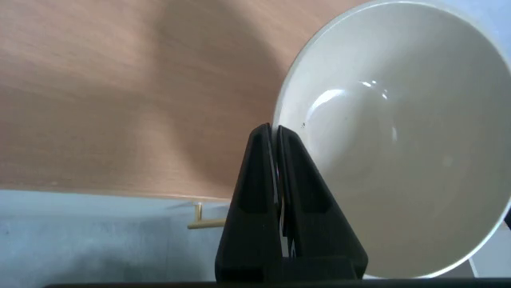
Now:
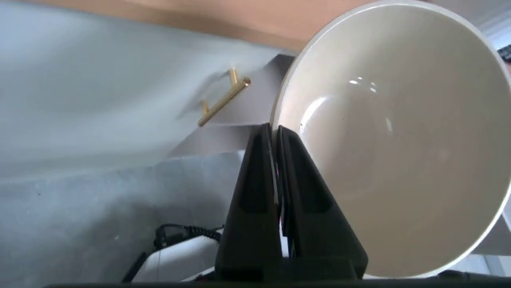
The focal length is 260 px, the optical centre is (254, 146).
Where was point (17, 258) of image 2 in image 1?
out of view
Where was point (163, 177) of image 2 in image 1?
[146, 232]
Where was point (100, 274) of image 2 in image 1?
out of view
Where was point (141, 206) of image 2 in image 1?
[114, 262]
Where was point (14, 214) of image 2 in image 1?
out of view
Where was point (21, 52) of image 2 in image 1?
out of view
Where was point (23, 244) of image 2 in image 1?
out of view
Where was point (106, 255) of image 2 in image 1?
out of view
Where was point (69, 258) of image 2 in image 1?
out of view
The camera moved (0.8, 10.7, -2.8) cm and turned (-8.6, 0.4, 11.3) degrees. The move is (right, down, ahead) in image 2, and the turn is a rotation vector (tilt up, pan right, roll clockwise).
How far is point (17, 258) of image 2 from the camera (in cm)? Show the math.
Same point in image 1: out of view, so can't triangulate
Depth by eye ≈ 65.6 cm
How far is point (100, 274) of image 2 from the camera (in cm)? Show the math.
Same point in image 1: out of view, so can't triangulate
Depth by eye ≈ 74.9 cm
